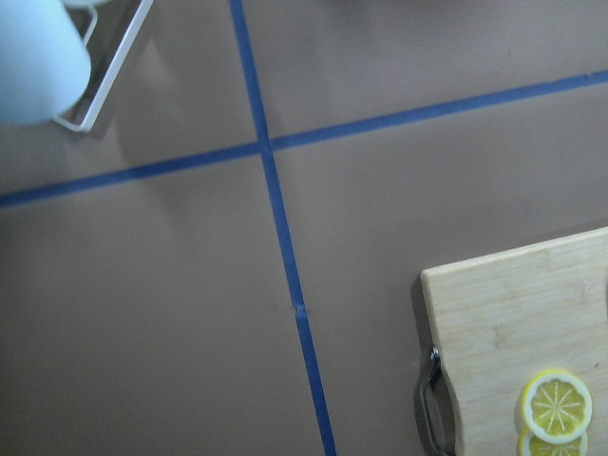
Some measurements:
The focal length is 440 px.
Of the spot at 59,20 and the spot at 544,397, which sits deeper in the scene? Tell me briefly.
Probably the spot at 544,397.
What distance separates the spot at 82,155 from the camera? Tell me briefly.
That's 34.5 centimeters.
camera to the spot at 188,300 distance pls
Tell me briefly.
Around 35.7 centimeters.
